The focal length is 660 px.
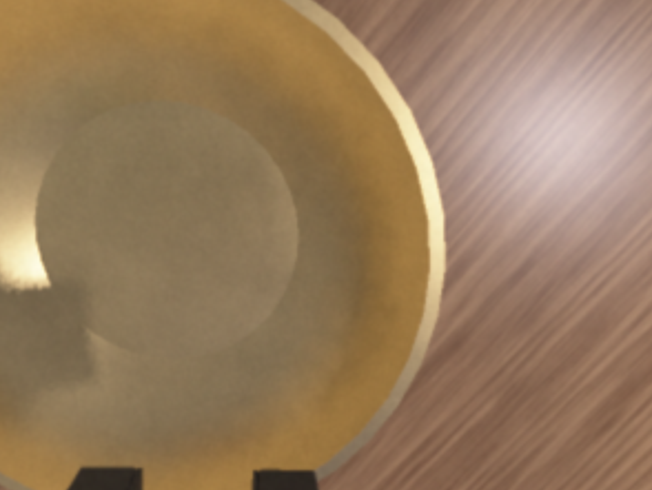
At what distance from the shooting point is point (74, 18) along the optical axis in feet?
0.458

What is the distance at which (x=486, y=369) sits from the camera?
0.189 m

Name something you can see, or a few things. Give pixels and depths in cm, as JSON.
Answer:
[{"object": "bowl", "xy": [138, 225], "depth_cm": 16.8}]

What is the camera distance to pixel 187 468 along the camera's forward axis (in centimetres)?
16.2

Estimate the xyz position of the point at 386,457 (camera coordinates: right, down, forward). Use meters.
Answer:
(0.018, 0.063, 0.194)

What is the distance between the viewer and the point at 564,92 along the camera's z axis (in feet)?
0.565

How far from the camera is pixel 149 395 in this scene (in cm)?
17.3

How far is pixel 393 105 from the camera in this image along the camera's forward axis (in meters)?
0.132

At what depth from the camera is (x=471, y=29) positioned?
16.7 centimetres

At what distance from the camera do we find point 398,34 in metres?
0.166
